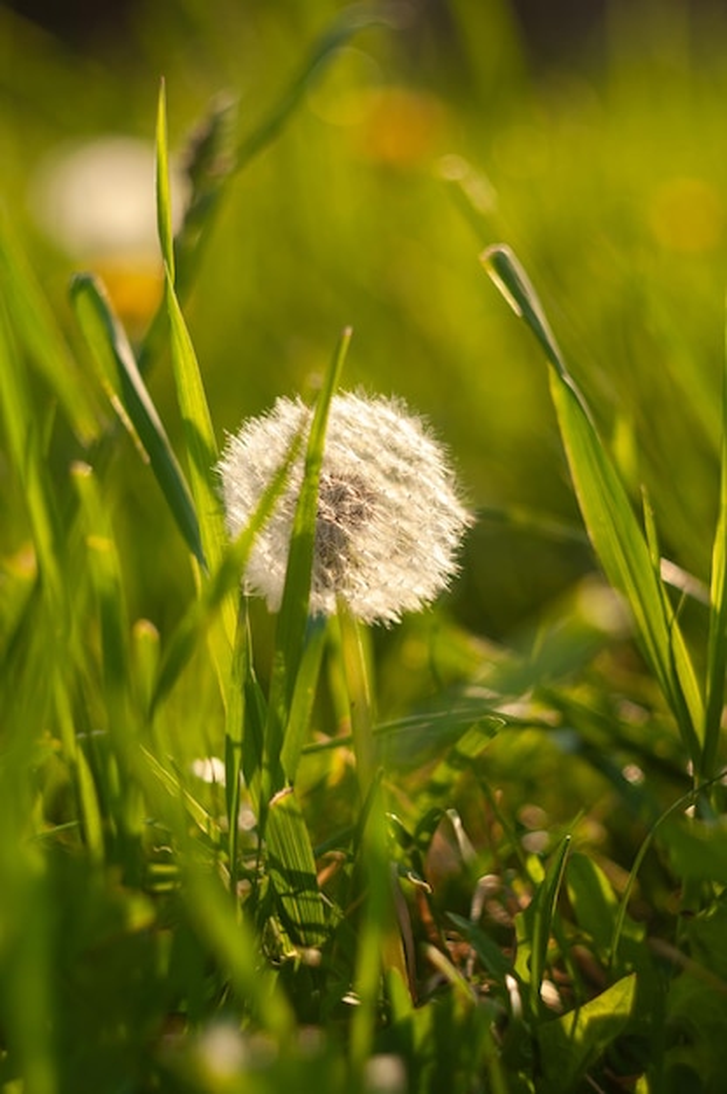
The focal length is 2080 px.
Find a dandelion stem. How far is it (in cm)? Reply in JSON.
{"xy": [357, 696], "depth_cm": 30.8}
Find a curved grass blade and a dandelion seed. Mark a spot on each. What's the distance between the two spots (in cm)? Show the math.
Curved grass blade: pixel (609, 516), depth ≈ 33.2 cm
Dandelion seed: pixel (355, 507), depth ≈ 31.4 cm
Gap in the image plane ≈ 4.1 cm
Depth gap = 33.2 − 31.4 = 1.8 cm
Total distance = √(gap in the image plane² + depth gap²) = √(4.1² + 1.8²) = 4.5 cm
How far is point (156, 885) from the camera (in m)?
0.324
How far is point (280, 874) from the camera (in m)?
0.305
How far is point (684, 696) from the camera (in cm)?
32.9
